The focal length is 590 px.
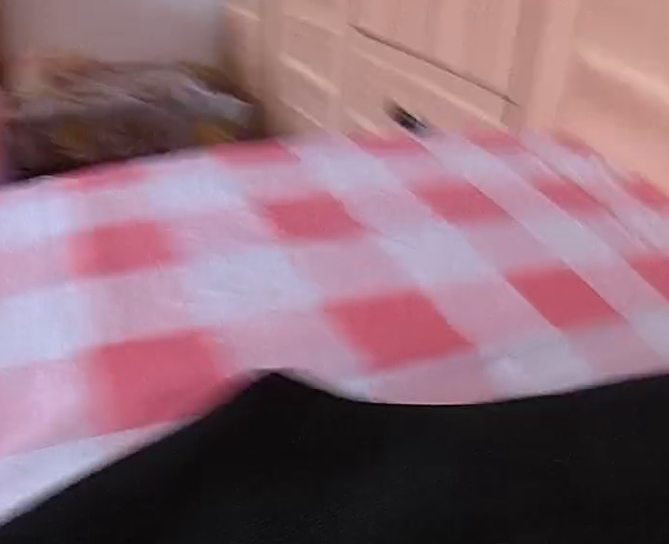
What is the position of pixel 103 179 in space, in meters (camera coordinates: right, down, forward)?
(-0.158, -0.069, 0.391)

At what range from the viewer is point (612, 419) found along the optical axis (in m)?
0.205

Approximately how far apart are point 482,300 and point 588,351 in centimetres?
6.3

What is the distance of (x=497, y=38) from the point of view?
692mm

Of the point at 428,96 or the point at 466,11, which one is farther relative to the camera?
the point at 428,96

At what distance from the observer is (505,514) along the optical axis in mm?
162

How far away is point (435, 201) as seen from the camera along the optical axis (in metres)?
0.402

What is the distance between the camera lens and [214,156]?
0.431 metres

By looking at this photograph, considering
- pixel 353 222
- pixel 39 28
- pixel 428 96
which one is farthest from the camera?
pixel 39 28

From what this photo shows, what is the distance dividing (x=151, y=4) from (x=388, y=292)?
5.106ft

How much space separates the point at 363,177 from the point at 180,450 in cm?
28.8

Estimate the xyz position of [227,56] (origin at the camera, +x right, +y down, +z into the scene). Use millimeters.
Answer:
(-286, -642, 1652)

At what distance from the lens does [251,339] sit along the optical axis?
26.3cm

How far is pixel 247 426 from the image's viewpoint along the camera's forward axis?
0.177 m

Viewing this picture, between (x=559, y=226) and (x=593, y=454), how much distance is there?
0.242 metres

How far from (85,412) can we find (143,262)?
0.109m

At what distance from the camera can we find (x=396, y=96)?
0.930 meters

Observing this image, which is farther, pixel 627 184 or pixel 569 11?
pixel 569 11

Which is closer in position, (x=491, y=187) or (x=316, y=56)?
(x=491, y=187)

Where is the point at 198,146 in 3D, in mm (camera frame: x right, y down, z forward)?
(-314, -310, 1387)

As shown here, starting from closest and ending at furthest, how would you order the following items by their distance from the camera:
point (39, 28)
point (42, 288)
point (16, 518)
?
point (16, 518)
point (42, 288)
point (39, 28)

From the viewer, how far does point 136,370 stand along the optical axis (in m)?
0.239
